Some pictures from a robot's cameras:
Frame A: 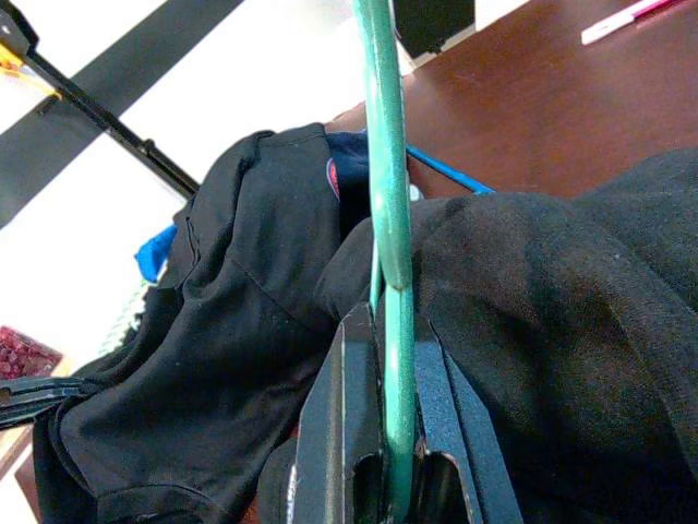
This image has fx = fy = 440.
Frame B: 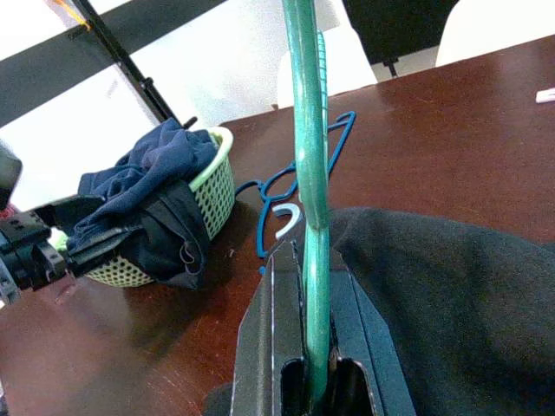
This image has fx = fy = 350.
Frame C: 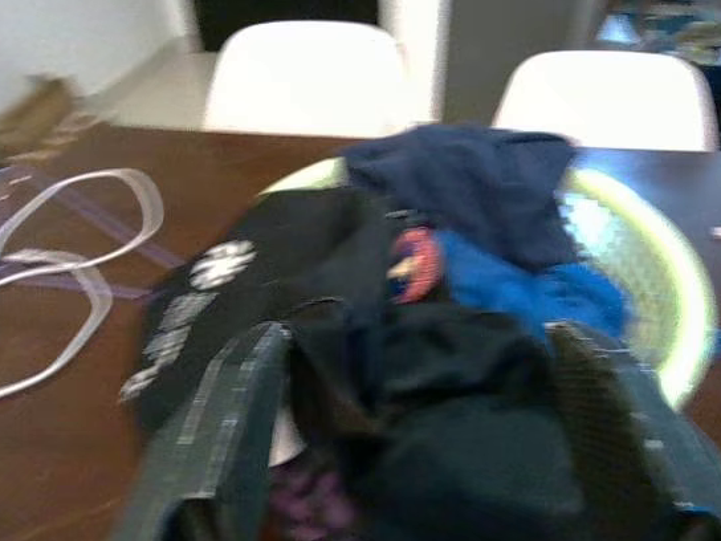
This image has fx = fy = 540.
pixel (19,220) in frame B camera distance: 0.264 metres
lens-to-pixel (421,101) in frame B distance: 0.405 metres
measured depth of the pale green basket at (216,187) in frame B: 0.362 metres
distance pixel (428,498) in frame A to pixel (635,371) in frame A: 0.054 metres
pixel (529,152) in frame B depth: 0.253 metres
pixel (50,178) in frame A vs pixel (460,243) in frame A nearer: pixel (460,243) in frame A
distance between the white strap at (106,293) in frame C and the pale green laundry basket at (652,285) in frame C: 0.450 metres
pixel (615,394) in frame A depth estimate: 0.095 metres
